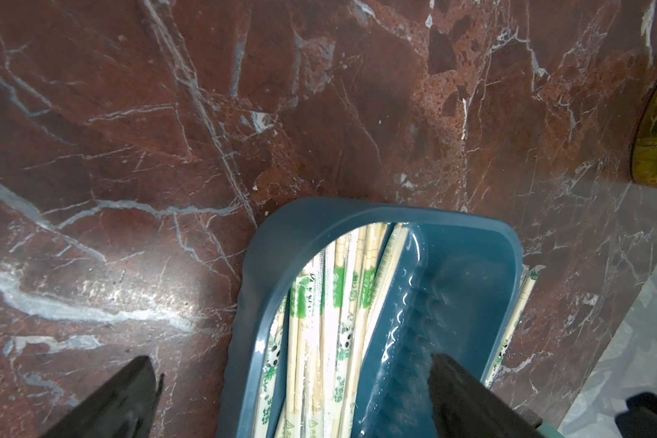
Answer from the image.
The shallow dark teal-blue plastic tray at (451, 300) sits on which side of the fingers, left or right? right
Does the TCP fall short of the shallow dark teal-blue plastic tray at (451, 300) after 20 cm along its heading? nope
